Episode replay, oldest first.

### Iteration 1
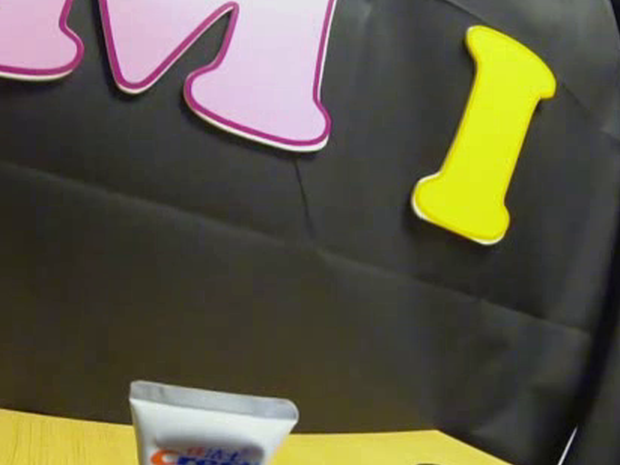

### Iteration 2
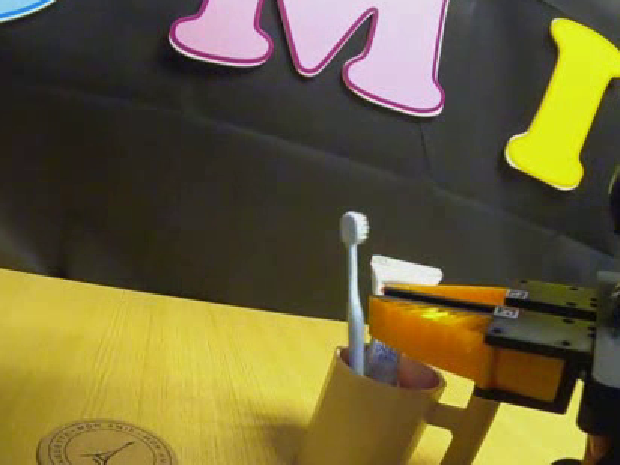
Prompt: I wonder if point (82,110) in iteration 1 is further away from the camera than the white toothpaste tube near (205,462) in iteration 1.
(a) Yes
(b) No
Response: a


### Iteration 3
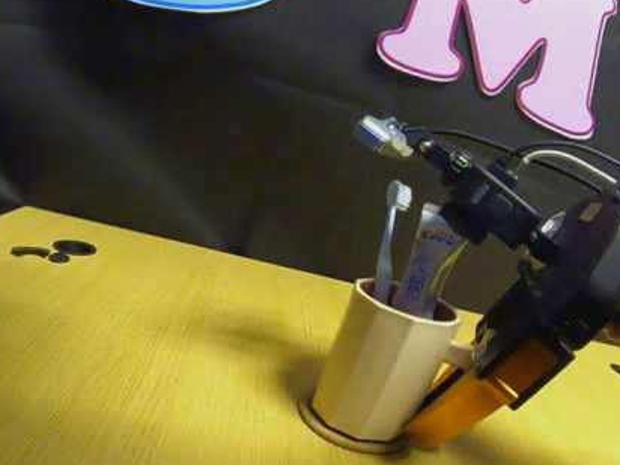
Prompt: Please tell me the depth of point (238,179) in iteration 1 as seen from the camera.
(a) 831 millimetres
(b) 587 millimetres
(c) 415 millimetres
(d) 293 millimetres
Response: c

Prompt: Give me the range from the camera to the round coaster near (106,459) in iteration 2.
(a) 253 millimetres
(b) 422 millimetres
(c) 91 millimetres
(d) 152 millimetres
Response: a

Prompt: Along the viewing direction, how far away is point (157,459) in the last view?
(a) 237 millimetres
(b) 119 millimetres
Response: a

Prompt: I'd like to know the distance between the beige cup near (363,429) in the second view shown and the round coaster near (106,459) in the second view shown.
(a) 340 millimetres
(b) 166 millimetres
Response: b

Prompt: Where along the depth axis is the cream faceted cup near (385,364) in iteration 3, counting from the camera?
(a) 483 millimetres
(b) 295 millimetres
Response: b

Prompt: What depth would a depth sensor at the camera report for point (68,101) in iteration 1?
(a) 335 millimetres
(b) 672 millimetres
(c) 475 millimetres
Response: a

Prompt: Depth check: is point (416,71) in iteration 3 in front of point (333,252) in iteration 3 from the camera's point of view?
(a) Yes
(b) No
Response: a

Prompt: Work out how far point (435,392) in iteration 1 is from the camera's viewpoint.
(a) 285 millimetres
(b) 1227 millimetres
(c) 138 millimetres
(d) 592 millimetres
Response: d

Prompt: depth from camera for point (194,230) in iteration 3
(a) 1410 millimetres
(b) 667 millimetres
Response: b

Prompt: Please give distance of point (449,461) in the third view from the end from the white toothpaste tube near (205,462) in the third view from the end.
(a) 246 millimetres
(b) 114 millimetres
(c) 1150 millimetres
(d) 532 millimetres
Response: d

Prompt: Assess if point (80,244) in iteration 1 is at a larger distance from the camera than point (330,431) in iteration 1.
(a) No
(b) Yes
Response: a

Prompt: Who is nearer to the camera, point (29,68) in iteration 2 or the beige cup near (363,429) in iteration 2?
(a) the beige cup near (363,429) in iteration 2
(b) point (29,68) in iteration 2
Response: a

